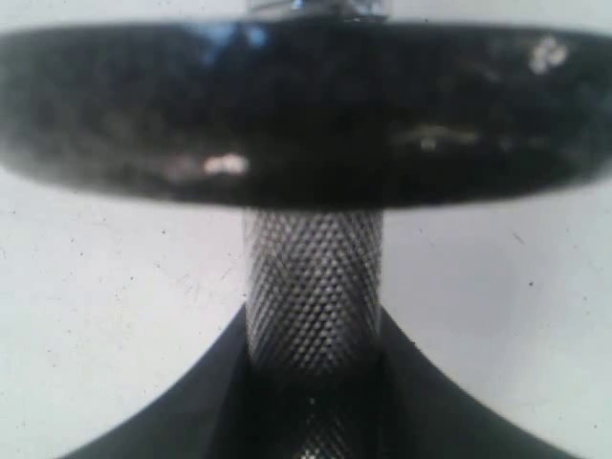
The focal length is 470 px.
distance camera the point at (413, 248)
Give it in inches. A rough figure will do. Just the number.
7

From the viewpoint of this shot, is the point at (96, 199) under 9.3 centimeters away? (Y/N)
N.

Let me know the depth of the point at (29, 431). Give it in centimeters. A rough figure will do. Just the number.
18

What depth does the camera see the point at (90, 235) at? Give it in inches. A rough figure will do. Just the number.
7

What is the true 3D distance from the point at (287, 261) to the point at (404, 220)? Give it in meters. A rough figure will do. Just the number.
0.10

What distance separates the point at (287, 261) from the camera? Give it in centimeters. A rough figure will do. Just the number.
8

